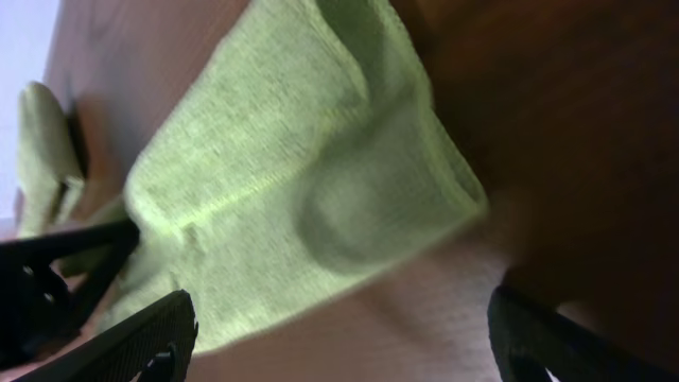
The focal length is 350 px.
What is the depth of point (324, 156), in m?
0.12
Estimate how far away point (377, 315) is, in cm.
12.4
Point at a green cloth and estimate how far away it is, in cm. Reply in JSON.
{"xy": [302, 180], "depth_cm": 12.9}
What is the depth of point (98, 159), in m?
0.33
